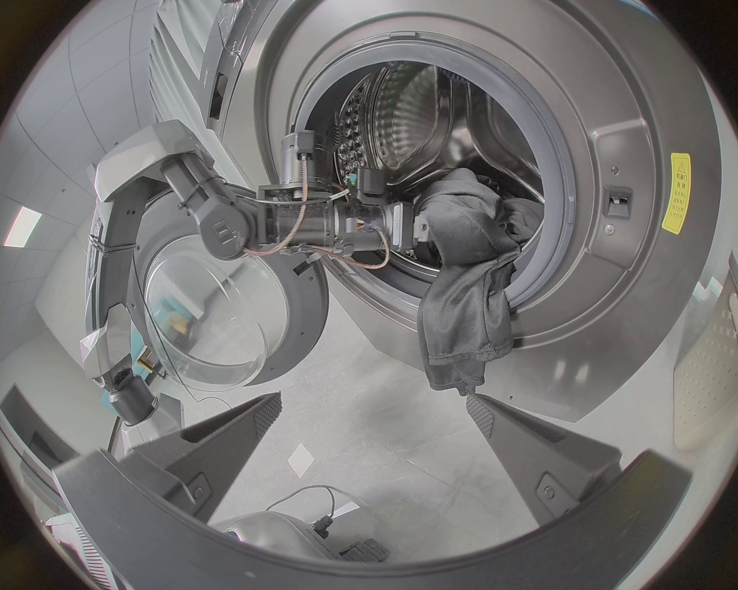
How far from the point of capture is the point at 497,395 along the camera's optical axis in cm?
36.6

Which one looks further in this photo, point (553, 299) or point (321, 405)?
point (321, 405)

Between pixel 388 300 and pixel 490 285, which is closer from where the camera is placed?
pixel 490 285

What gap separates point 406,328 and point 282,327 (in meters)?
0.252

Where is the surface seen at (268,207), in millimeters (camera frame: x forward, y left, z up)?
(181, 102, 89)

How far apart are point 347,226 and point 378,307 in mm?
225

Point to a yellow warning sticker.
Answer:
(675, 193)

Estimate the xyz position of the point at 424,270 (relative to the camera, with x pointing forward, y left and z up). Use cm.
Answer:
(34.8, -9.9, 4.4)

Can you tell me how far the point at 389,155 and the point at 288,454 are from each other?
37.29 inches

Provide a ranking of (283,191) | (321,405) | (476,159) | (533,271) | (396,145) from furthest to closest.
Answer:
(321,405) → (396,145) → (476,159) → (283,191) → (533,271)

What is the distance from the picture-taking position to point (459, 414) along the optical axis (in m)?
0.420

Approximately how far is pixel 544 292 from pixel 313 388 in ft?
2.465

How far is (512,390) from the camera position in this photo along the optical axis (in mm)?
314

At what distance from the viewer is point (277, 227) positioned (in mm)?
186

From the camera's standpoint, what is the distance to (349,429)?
520mm

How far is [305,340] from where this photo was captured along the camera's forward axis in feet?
1.387

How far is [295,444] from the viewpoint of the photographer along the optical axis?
54.6 cm

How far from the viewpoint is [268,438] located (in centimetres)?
60.2
